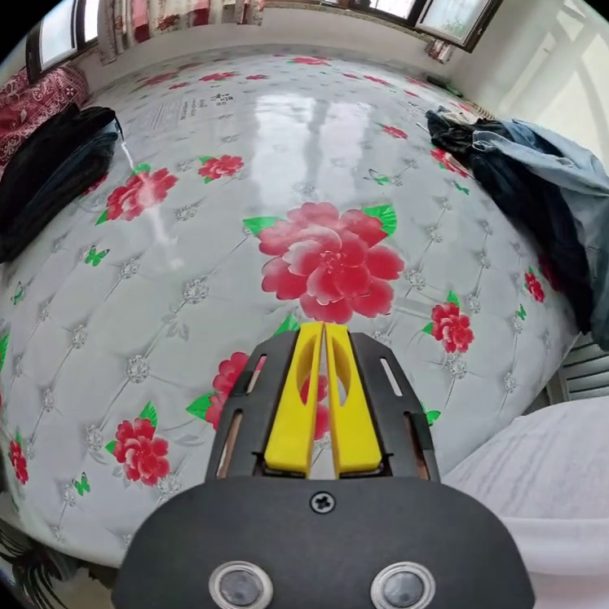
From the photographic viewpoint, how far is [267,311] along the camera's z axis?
0.372 meters

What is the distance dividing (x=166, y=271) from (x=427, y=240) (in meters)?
0.557

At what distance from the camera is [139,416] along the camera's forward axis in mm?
285

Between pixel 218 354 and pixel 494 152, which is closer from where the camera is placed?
pixel 218 354

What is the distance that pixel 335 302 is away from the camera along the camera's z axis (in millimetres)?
389

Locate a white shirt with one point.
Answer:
[586,489]

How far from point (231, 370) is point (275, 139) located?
24.99 inches

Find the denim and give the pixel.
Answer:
[586,204]

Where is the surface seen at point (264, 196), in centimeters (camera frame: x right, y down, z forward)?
(-9.2, -24.0, 47.7)

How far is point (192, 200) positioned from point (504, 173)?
103.4 cm

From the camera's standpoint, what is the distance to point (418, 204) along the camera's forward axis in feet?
1.738

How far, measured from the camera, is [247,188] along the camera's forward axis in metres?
0.482

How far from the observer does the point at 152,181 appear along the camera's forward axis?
1.568 feet

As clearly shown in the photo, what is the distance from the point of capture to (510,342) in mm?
405

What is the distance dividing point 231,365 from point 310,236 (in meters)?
0.277

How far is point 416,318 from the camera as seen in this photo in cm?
39.2

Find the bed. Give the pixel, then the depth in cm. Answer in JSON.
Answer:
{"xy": [203, 253], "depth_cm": 40.7}

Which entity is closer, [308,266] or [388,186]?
[308,266]

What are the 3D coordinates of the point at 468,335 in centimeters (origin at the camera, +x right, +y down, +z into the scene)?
(33.9, 5.9, 39.3)
